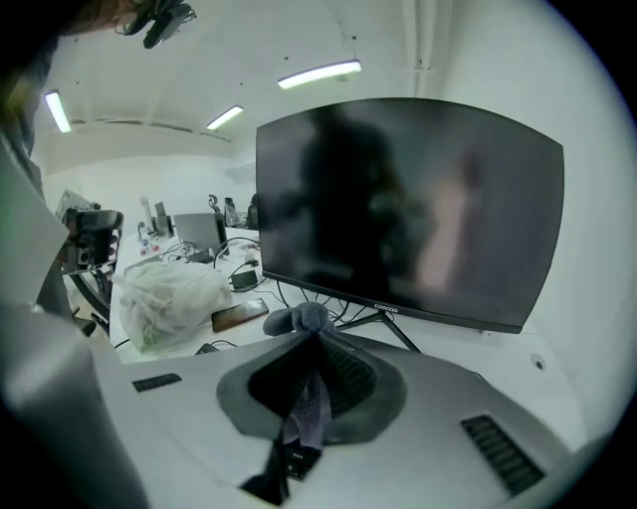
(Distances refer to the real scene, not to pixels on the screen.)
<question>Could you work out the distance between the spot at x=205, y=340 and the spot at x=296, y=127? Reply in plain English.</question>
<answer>From the spot at x=205, y=340 to the spot at x=296, y=127 it is 50.0 cm.</answer>
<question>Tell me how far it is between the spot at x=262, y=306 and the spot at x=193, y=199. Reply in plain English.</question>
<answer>As the crow flies, the spot at x=262, y=306 to the spot at x=193, y=199 is 443.5 cm.</answer>
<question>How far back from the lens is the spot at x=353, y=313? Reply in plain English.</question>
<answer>The camera's distance to the spot at x=353, y=313 comes out to 37.8 cm.</answer>
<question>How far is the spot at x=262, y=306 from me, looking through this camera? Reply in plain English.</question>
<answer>In camera coordinates, the spot at x=262, y=306 has a depth of 40.3 cm.</answer>
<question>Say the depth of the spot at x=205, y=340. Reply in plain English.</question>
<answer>The camera's distance to the spot at x=205, y=340 comes out to 28.0 cm.</answer>
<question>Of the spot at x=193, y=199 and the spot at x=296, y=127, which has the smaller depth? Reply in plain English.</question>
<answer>Of the spot at x=193, y=199 and the spot at x=296, y=127, the camera is closer to the spot at x=296, y=127.</answer>
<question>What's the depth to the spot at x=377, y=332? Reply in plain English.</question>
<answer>In camera coordinates, the spot at x=377, y=332 has a depth of 31.9 cm.</answer>
